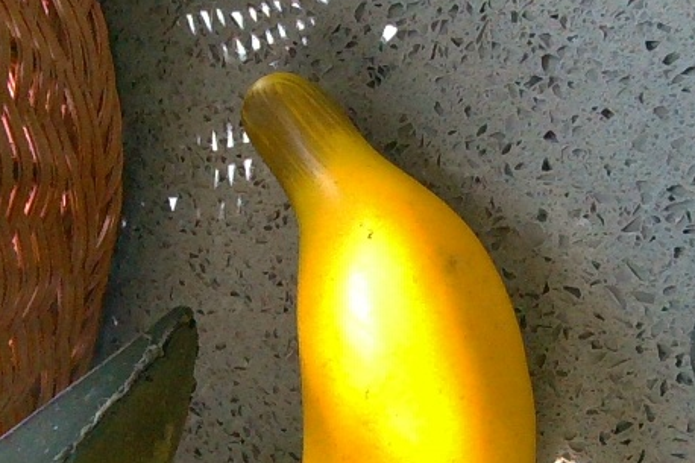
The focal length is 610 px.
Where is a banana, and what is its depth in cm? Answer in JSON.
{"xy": [419, 418], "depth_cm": 8.7}
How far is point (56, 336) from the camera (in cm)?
13.9
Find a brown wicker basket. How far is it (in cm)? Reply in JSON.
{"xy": [14, 96], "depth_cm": 11.6}
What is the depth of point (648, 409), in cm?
10.6
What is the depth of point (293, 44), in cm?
12.7
